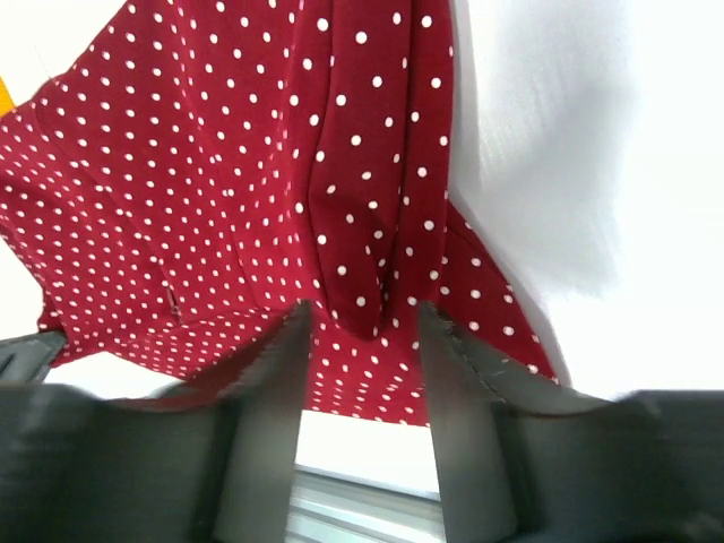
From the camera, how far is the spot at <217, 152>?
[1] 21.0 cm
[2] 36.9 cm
1
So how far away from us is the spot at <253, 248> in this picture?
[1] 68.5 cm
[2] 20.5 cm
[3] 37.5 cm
2
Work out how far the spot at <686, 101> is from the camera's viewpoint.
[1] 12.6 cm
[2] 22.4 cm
1
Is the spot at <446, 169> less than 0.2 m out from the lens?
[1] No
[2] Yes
2
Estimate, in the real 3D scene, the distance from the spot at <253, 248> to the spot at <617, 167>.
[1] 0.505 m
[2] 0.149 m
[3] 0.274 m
2
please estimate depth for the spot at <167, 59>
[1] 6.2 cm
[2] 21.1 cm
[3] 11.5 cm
2
